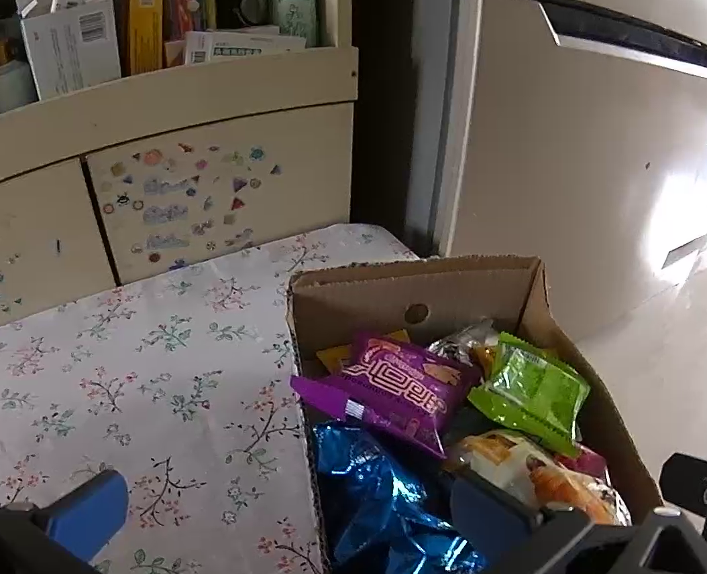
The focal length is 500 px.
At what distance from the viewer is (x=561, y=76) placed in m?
0.454

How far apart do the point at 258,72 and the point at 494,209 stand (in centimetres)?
28.1

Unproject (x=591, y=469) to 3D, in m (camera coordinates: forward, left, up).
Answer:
(0.259, -0.145, -0.102)

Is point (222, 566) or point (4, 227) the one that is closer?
point (222, 566)

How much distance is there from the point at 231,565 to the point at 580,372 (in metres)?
0.263

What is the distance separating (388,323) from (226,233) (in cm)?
22.4

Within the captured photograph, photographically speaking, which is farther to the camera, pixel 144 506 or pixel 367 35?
pixel 367 35

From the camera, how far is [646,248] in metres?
0.768

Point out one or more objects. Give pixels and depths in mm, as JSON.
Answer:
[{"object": "cream cabinet", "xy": [28, 210], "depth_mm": 380}, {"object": "floral-cloth table", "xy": [82, 391], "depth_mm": 361}, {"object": "croissant packet", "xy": [545, 471], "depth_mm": 219}, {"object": "purple packet", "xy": [404, 388], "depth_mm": 272}, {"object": "blue foil packet", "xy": [377, 512], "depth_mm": 213}, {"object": "green packet", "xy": [531, 388], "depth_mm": 280}]

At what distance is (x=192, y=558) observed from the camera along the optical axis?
10.17 inches

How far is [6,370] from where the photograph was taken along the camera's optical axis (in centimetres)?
37.5

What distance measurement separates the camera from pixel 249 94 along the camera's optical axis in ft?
1.422

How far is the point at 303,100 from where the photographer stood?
0.464m

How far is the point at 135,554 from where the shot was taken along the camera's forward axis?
25.5 cm

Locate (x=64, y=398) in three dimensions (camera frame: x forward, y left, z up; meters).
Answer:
(0.353, 0.236, -0.087)

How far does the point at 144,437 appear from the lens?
0.328 metres

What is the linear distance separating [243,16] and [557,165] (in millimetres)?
374

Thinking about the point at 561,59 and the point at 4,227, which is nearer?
the point at 4,227
